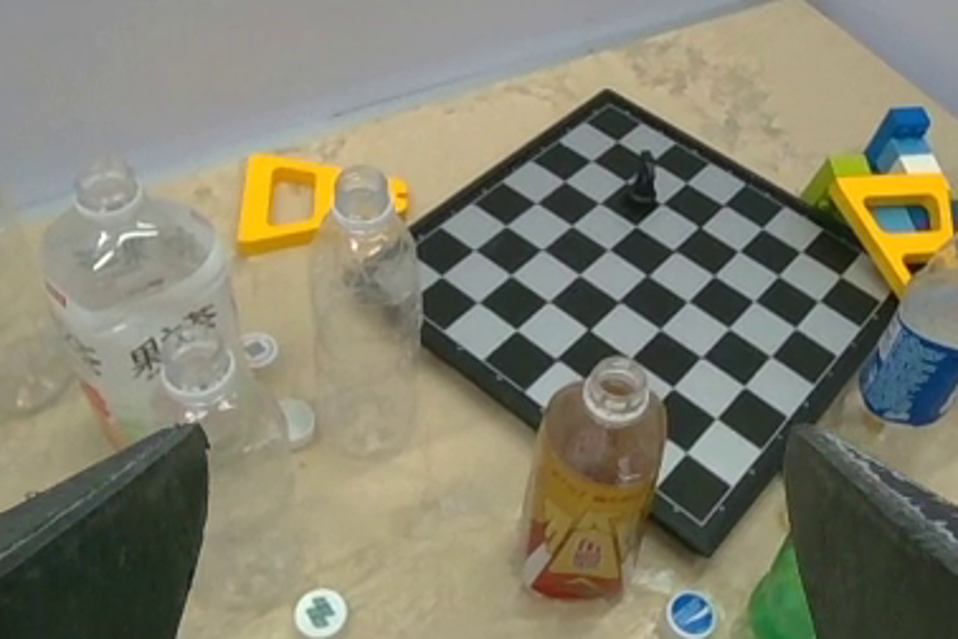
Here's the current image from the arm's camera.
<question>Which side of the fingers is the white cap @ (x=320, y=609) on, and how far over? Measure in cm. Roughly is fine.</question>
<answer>Left: 12 centimetres.</answer>
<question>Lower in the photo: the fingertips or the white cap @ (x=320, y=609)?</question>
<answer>The white cap @ (x=320, y=609).</answer>
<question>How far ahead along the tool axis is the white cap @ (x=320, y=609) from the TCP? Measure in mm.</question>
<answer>148 millimetres.</answer>
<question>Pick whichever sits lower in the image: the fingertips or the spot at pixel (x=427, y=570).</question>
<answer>The spot at pixel (x=427, y=570).</answer>
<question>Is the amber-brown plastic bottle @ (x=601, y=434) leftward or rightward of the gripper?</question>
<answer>Right.</answer>
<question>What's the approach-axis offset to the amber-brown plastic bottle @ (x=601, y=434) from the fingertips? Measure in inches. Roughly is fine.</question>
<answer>7 inches.</answer>
